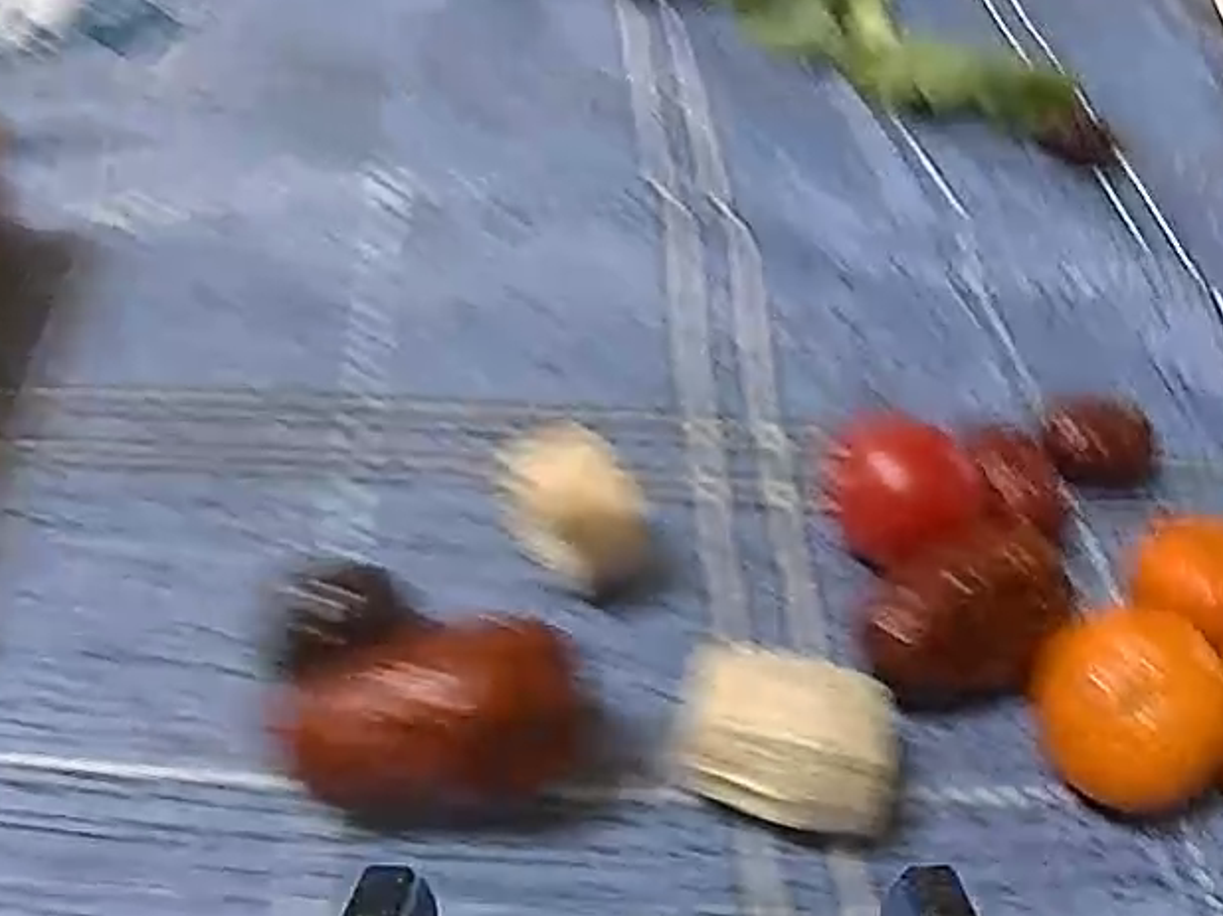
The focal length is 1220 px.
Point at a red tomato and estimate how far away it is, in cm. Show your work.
Location: (903, 485)
Edge pixels: (831, 511), (961, 447)
Size in pixels = √((961 - 831)² + (511 - 447)²) = 145 px
Real size ≈ 2.9 cm
Distance from the camera = focal length × real size / size in pixels = 1220 × 2.9 / 145 = 24.4 cm
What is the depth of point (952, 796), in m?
0.207
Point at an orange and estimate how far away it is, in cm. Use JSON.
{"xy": [1123, 689], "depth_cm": 19.8}
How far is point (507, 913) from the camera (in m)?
0.181
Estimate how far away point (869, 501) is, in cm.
22.9
